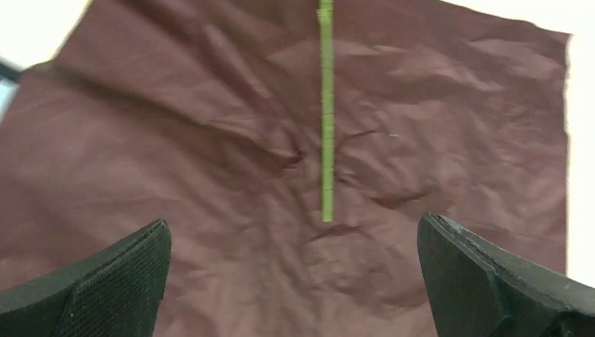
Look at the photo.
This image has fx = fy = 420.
<question>Which is farther out, pixel (187, 322) or pixel (497, 140)? Answer in a sentence.</question>
<answer>Checking pixel (187, 322) against pixel (497, 140), the farther from the camera turns out to be pixel (497, 140).</answer>
<question>Camera-to-pixel (581, 134) range (mm)? Answer in a sentence.</question>
<answer>The distance from the camera to pixel (581, 134) comes out to 541 mm.</answer>
<question>State how much farther from the camera pixel (473, 33) is than pixel (468, 253). Measure in mm. Answer in a sentence.</question>
<answer>How much farther pixel (473, 33) is than pixel (468, 253) from the camera: 405 mm.</answer>
<question>Judge whether pixel (518, 202) lies more than 1000 mm away from the camera.</question>
<answer>no</answer>
<question>Could you estimate how far pixel (39, 202) is from the camera (mm)? Tell me briefly.</question>
<answer>The distance from the camera to pixel (39, 202) is 307 mm.</answer>
<question>Estimate how far pixel (518, 202) lies from pixel (581, 134) in the physical scene. Measure in mm. Answer in a sentence.</question>
<answer>The real-world distance between pixel (581, 134) and pixel (518, 202) is approximately 167 mm.</answer>
<question>What distance is there between pixel (39, 202) and pixel (473, 33) (mm)? Answer in a sentence.</question>
<answer>In the real scene, pixel (39, 202) and pixel (473, 33) are separated by 490 mm, point to point.</answer>
